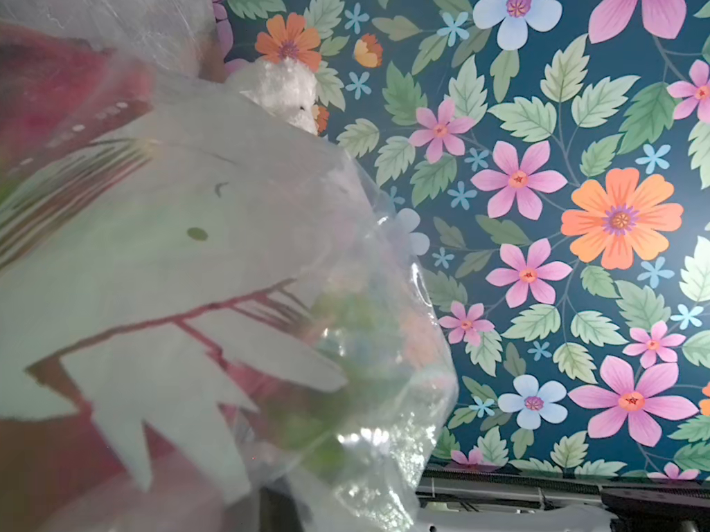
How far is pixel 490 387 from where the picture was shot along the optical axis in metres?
0.773

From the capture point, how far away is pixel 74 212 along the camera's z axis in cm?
10.5

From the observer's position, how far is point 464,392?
784 millimetres

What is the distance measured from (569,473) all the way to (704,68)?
56.3cm

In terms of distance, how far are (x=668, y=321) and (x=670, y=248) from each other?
0.320ft

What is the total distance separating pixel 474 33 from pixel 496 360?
0.436 m

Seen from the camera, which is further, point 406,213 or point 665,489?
point 665,489

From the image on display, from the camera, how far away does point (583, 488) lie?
80.9 cm

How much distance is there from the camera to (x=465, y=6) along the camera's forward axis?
56.0cm

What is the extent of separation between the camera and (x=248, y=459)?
90 millimetres

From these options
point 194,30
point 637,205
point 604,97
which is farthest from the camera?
point 637,205

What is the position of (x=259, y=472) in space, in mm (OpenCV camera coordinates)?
(-19, 37, 91)

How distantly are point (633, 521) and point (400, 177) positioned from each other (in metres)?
0.406

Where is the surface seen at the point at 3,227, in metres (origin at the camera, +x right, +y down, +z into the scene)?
(-0.088, -0.009, 0.102)

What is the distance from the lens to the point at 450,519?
43.4 centimetres

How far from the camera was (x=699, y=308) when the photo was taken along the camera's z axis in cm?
68.6
